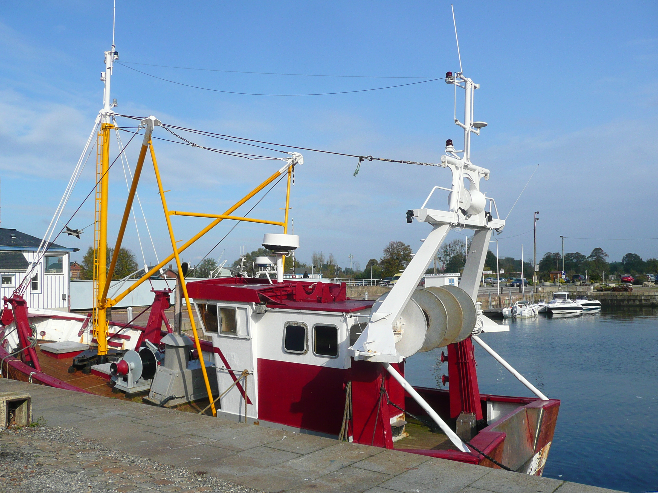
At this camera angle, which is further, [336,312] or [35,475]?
[336,312]

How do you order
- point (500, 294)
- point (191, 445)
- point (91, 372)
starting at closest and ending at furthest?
point (191, 445) → point (91, 372) → point (500, 294)

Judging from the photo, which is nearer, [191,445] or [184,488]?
[184,488]

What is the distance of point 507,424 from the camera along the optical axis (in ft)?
26.4

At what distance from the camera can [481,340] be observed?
991 cm

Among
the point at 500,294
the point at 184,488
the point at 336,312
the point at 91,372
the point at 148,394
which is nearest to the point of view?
the point at 184,488

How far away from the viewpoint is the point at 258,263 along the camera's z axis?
11.7m

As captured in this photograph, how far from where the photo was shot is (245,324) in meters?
9.26

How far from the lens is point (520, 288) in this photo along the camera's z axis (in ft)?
240

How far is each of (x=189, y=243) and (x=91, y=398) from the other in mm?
4503

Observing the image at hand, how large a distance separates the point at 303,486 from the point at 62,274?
2773cm

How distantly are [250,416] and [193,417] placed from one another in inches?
61.6

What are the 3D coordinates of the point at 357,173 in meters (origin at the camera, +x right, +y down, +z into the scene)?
(0.53, -1.37, 9.57)

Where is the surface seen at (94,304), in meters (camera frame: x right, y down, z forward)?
(-7.47, 1.84, 16.10)

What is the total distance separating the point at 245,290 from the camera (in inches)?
362

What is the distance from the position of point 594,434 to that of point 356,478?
39.8 ft

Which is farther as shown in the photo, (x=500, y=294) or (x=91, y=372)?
(x=500, y=294)

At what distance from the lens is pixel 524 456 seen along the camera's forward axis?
8.62m

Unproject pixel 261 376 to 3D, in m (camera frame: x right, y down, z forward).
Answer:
(-1.23, 2.36, 9.20)

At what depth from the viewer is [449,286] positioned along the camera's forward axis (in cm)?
933

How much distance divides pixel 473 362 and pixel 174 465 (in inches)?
235

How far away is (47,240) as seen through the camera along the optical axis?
15759 mm

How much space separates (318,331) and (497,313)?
4790 cm
